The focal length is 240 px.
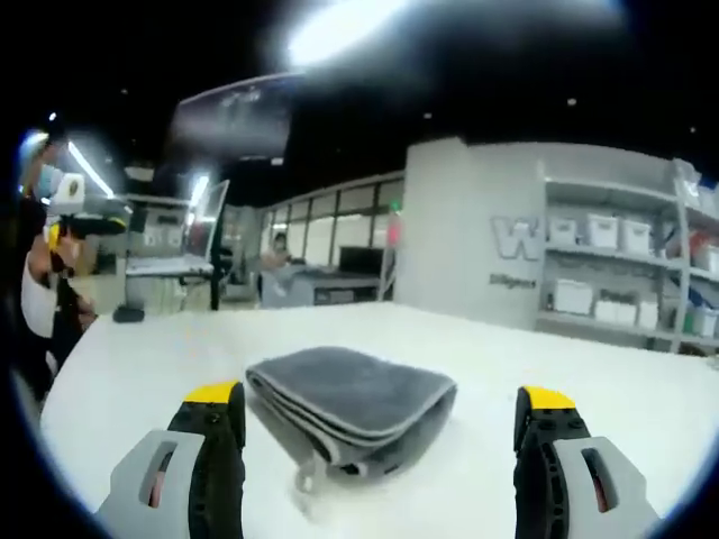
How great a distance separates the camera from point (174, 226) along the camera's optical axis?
395.0cm

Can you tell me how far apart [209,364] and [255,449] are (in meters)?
0.203

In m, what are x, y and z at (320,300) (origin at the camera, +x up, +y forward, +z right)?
(-0.215, 2.352, -0.548)

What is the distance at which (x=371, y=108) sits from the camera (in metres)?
2.313

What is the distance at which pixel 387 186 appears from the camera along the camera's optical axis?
394.8 cm

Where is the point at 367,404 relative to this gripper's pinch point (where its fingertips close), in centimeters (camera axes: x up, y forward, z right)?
(-5.4, 5.9, -1.8)

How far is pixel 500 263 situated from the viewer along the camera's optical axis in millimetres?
2304

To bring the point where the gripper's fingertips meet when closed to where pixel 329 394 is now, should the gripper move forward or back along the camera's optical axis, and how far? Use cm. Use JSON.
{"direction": "forward", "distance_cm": 6.9}

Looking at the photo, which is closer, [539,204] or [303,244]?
[539,204]

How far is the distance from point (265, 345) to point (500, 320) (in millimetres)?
2435

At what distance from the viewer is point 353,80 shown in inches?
71.14

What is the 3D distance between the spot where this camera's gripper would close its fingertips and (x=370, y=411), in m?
0.074

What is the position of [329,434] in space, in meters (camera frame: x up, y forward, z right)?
(-0.117, 0.150, -0.034)

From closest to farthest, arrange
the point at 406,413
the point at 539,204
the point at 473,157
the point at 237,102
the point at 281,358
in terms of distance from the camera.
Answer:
the point at 406,413 < the point at 281,358 < the point at 237,102 < the point at 539,204 < the point at 473,157

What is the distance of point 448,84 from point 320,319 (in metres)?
2.391

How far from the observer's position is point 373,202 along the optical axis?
4118 mm

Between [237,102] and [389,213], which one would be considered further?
[389,213]

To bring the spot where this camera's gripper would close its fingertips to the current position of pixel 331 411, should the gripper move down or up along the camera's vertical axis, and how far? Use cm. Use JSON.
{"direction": "down", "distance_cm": 5.2}

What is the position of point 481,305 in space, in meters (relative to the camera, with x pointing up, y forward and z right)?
(-0.296, 2.426, 1.164)

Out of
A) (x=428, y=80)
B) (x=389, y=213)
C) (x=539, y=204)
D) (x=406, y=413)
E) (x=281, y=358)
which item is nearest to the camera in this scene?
(x=406, y=413)

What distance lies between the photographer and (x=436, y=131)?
2.641 meters

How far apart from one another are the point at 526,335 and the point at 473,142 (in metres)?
2.628

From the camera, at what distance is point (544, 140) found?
183.6 cm

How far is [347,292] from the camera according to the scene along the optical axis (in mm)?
2613

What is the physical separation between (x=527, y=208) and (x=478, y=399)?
2.502m

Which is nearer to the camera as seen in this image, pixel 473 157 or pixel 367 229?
pixel 473 157

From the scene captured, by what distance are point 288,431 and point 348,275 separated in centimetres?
264.6
